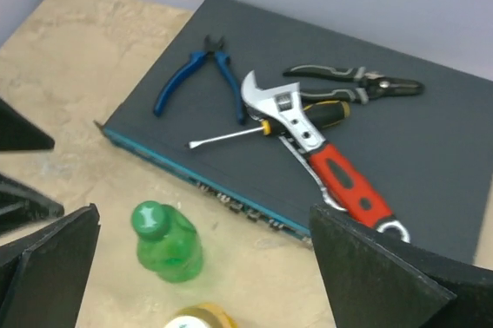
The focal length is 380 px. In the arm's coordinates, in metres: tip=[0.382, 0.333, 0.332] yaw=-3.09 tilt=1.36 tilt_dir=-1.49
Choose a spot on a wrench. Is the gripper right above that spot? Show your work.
Wrench: at (286, 107)
Going straight down, the gripper lands at: (238, 327)
Error right in the image ≈ 0.073 m
Error up in the image ≈ 0.221 m
Image right, in the arm's axes = (cos(yaw), sin(yaw)) = (cos(-3.09), sin(-3.09)) = (-0.999, -0.052)
Image up, in the arm's axes = (-sin(yaw), cos(yaw)) = (0.052, -0.999)
Move = error right × image right + error up × image up = 0.073 × (-0.999, -0.052) + 0.221 × (0.052, -0.999) = (-0.061, -0.225) m
Goal = tip + move = (0.382, 0.333) + (-0.061, -0.225) = (0.321, 0.108) m
Distance to move = √((-0.061)² + (-0.225)²) = 0.233 m
Lined up (within 0.02 m)? 0.233 ≥ 0.02, so no
